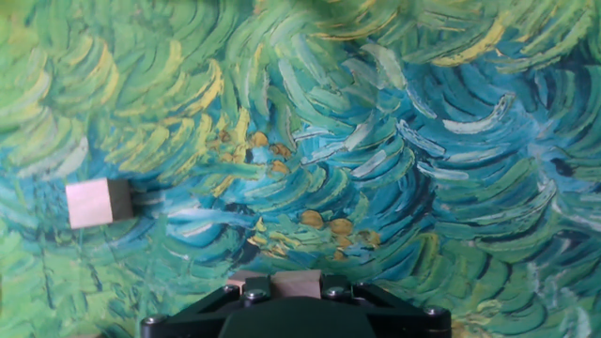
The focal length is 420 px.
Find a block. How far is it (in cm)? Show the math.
Position in the image: (99, 197)
Edges: (96, 179), (102, 224)
Size in pixels = sqrt((102 - 96)^2 + (224 - 179)^2) = 45 px
True size: about 3.0 cm
Distance = focal length * true size / size in pixels = 420 * 3.0 / 45 = 28.0 cm
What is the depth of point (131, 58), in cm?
31.1
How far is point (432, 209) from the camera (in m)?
0.288
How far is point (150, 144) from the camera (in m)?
0.309
